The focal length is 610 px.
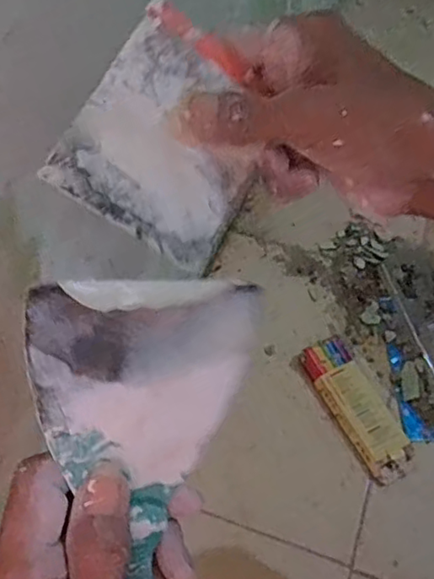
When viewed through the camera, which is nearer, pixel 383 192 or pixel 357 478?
pixel 383 192

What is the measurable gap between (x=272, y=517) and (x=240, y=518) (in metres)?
0.037

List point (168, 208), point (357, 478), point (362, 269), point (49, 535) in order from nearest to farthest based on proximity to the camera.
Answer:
point (49, 535) → point (168, 208) → point (357, 478) → point (362, 269)

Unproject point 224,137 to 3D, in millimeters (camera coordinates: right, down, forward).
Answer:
(3, -68, 274)

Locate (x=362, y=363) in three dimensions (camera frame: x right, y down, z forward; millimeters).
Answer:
(185, 94, 782)

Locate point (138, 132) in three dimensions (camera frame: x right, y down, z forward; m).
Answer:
(-0.035, -0.069, 0.269)

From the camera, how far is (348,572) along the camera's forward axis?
65.7cm

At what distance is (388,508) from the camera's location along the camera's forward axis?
69.2 centimetres

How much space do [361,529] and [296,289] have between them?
317 mm

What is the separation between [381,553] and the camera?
66.7 centimetres

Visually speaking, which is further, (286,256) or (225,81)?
(286,256)

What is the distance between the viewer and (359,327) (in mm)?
817

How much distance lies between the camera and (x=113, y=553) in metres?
0.217

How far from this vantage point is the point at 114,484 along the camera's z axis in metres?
0.230

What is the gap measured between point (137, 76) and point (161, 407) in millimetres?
146

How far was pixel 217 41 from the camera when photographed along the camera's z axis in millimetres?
287

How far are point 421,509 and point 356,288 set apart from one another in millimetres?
297

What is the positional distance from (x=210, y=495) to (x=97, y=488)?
0.492 meters

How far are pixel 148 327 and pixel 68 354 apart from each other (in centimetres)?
3.2

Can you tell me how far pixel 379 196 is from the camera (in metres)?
0.284

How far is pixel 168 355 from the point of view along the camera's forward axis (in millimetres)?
237

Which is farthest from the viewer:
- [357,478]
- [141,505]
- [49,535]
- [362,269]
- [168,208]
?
[362,269]

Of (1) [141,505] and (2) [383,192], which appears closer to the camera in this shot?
(1) [141,505]
